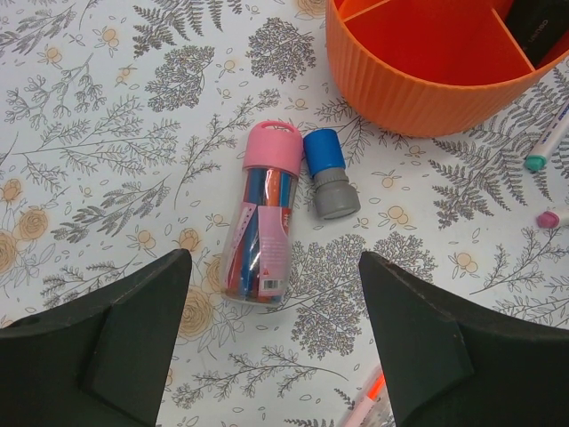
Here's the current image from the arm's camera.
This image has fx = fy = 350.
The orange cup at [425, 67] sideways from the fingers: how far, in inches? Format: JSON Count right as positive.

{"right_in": 4.0}

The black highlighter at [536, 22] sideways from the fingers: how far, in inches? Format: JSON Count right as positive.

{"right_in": 5.9}

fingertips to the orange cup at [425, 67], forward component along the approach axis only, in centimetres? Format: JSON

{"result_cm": 14.6}

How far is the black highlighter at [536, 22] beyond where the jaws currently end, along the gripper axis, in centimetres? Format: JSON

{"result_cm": 13.1}

